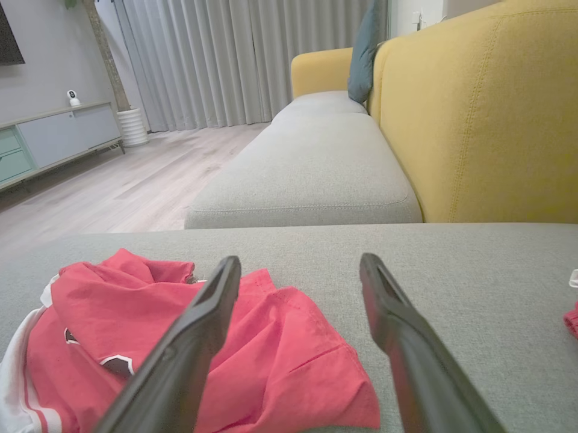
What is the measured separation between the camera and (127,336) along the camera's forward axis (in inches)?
9.57

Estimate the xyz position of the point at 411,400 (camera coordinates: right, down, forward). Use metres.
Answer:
(0.027, 0.040, 0.060)

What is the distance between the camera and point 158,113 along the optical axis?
13.147 feet

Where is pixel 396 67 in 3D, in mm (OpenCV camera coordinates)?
(383, -531, 1080)

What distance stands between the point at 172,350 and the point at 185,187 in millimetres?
1945

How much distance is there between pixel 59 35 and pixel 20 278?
3.309 meters

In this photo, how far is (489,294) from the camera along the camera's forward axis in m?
0.291

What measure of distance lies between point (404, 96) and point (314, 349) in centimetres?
89.2

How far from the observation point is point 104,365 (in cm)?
21.6

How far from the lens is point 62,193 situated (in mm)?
2116

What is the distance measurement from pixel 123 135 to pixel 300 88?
192.7 cm

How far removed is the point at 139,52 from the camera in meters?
3.707

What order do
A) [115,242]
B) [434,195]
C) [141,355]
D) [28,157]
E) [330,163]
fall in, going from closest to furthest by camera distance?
1. [141,355]
2. [115,242]
3. [434,195]
4. [330,163]
5. [28,157]

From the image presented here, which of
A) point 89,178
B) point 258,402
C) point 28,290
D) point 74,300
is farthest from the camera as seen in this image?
point 89,178

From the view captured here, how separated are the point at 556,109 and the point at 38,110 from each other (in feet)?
10.944

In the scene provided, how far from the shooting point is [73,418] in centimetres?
21.0

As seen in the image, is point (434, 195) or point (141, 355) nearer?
point (141, 355)

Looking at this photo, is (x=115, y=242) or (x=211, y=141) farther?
(x=211, y=141)

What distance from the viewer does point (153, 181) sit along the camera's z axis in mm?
2119

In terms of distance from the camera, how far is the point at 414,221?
634 mm

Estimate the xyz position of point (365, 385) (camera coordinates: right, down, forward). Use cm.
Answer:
(5.3, 11.8, 19.5)

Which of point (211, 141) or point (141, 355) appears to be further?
point (211, 141)

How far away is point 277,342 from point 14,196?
283.8 cm
